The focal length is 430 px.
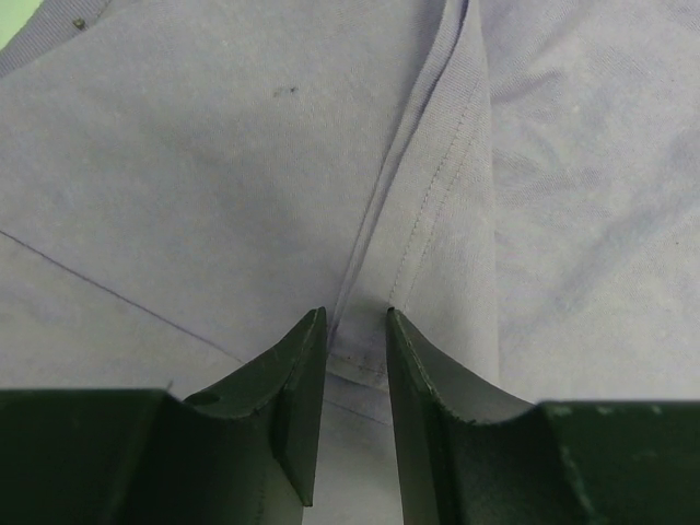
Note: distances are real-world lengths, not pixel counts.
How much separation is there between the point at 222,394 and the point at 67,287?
0.111m

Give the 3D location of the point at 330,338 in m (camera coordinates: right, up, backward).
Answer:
(-0.010, -0.026, -0.160)

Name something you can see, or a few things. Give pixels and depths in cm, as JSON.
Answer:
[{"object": "lavender cloth", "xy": [219, 163], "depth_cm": 14.9}, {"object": "stitched hem", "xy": [433, 208], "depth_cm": 15.6}]

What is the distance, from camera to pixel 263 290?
0.157 m

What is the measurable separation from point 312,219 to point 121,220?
6.6cm

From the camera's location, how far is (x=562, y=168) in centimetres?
15.6

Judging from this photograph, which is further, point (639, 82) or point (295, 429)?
point (639, 82)

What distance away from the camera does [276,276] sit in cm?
15.6

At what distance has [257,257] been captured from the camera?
155mm

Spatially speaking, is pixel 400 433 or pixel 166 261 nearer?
pixel 400 433

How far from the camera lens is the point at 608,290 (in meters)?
0.165

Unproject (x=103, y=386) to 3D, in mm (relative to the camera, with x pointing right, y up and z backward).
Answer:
(-95, -44, -159)

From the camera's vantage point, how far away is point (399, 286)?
0.159 meters

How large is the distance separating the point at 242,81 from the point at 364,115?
0.142 feet

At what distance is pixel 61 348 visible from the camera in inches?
6.12

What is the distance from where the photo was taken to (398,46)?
0.482 ft

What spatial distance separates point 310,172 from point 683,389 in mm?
173
